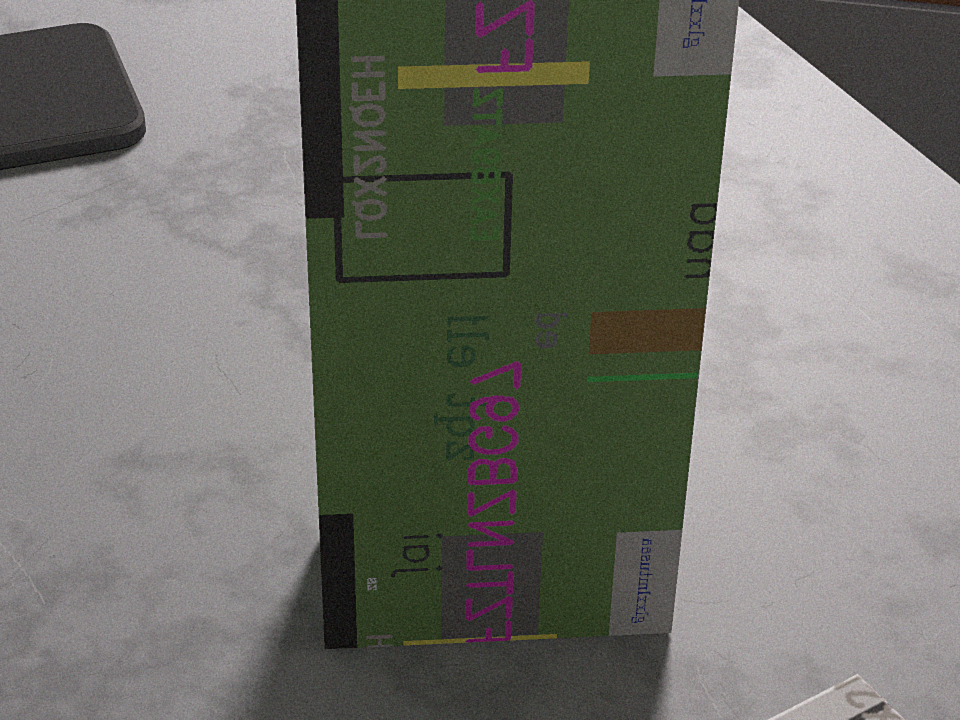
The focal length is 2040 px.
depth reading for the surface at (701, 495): 52.6 centimetres
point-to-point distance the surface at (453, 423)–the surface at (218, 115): 25.8 centimetres
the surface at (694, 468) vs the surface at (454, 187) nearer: The surface at (454, 187)
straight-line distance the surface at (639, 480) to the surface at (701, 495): 7.5 centimetres
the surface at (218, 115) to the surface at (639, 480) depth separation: 21.2 centimetres
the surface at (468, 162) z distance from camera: 39.8 centimetres
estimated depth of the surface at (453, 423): 44.0 centimetres
